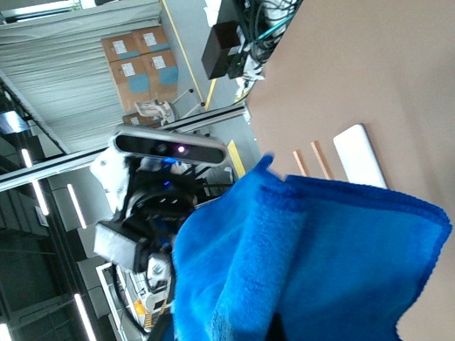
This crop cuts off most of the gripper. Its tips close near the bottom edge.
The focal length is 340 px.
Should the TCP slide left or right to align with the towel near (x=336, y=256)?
right
